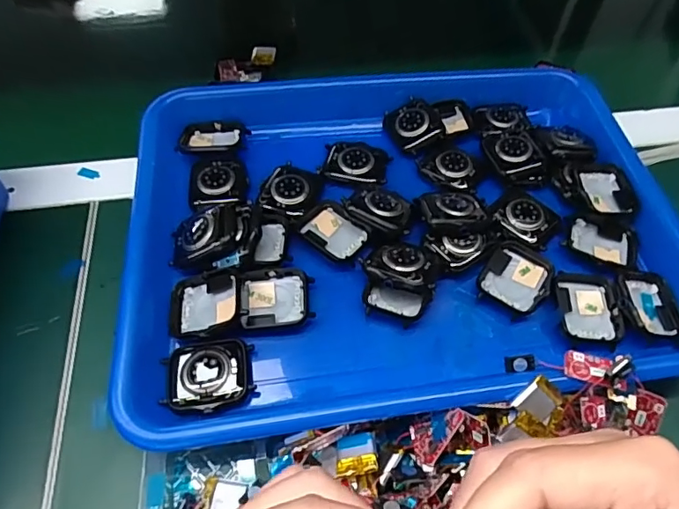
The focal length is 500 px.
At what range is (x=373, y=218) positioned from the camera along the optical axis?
309 mm

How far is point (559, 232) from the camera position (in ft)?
1.04

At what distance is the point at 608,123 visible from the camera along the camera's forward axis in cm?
35.8

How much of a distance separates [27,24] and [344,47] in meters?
0.81

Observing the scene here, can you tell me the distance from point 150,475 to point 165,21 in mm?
1143

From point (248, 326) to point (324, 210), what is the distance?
0.294ft

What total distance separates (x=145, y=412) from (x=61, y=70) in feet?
4.71

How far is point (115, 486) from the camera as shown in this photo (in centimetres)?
26.8

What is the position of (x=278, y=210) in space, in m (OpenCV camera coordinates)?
(-0.038, -0.028, 0.319)

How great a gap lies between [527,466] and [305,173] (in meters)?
0.24

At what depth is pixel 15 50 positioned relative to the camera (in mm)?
1310

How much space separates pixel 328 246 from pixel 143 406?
0.433 feet

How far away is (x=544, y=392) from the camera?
235 millimetres

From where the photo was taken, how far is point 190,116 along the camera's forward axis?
353 mm

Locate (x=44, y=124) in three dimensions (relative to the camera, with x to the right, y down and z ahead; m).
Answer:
(-0.810, -0.358, 1.418)

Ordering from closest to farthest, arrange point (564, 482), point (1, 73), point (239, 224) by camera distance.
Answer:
point (564, 482)
point (239, 224)
point (1, 73)

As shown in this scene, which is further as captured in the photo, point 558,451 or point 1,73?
point 1,73

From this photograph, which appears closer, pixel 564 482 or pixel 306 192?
pixel 564 482

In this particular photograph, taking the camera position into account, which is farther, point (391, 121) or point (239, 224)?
point (391, 121)

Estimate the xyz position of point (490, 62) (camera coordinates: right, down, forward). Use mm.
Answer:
(591, -746, 1923)

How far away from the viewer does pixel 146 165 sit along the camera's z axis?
31.9cm

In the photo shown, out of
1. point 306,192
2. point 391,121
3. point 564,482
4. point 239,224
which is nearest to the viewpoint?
point 564,482

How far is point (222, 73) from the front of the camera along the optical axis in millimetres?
426
